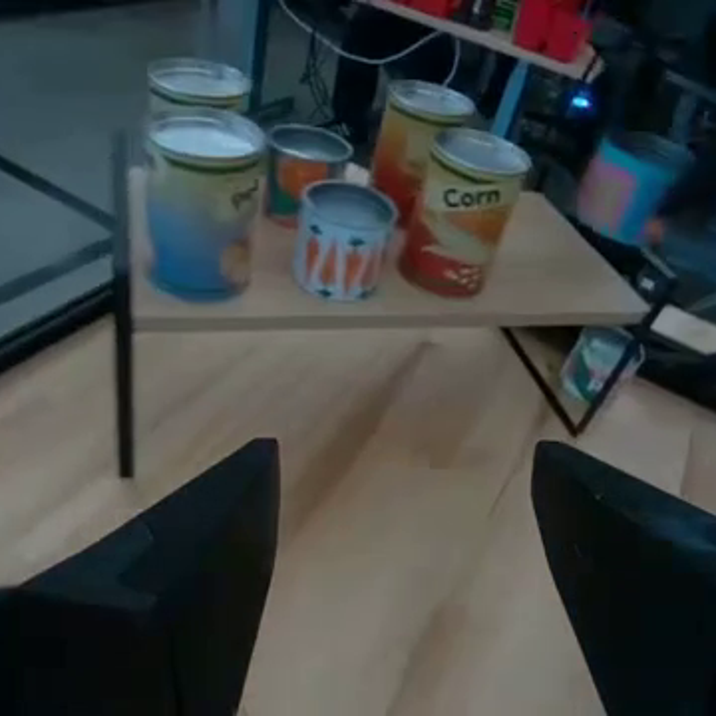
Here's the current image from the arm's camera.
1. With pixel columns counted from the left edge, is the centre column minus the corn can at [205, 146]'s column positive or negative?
Positive
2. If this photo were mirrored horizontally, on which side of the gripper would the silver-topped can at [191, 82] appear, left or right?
Right
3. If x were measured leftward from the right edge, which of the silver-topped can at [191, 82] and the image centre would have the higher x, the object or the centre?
The object
